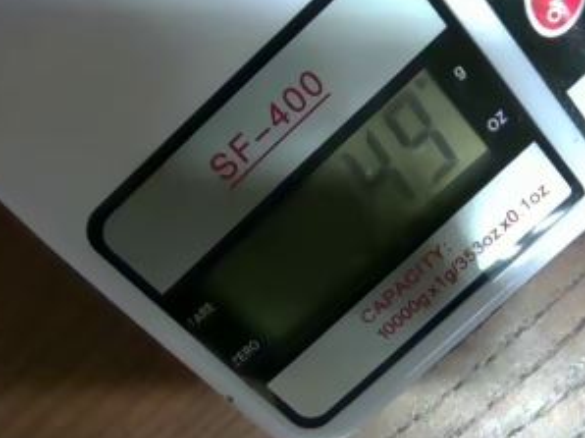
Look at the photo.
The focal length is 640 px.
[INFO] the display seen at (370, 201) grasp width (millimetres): 20
